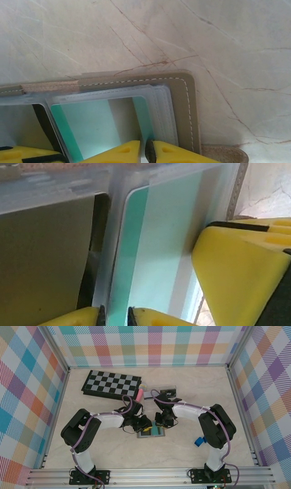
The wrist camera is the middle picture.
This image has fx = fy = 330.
The teal card at (165,224) lies to the gripper's right.
The teal card at (165,224) has a depth from the camera of 10.2 cm.
In the end effector frame, the vertical misalignment between the approach axis and the teal card at (165,224) is 2.1 cm up.
